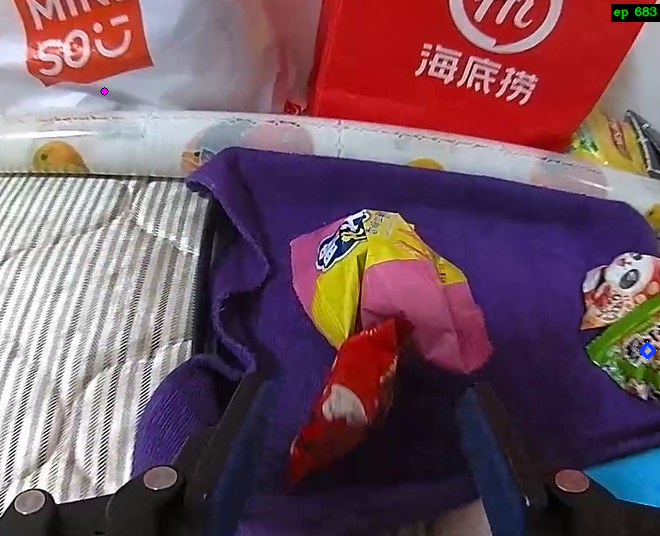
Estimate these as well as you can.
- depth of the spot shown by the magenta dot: 259 millimetres
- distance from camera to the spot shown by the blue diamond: 220 millimetres
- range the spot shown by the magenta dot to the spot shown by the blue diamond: 376 millimetres
